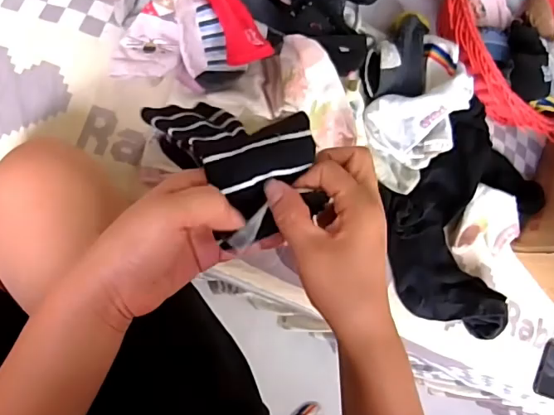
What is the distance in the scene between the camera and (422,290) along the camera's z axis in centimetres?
58.3

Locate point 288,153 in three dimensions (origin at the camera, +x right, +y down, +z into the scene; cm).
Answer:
(0.8, -3.6, 33.7)

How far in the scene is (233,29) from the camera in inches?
18.76

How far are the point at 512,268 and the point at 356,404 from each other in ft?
1.349

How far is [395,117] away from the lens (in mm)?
577

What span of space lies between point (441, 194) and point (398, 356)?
0.306 meters

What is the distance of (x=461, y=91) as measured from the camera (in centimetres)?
55.7

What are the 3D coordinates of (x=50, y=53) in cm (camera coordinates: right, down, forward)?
(-22.4, -16.6, 47.5)

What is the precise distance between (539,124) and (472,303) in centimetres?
24.3

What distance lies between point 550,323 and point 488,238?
189 mm

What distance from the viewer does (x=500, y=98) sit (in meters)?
0.588

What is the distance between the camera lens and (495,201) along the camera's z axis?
0.619m

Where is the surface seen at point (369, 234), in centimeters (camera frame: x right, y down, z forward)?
(5.8, 1.6, 32.0)

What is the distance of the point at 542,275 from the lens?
637 millimetres

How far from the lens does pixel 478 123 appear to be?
0.606 meters

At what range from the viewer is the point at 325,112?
0.526m
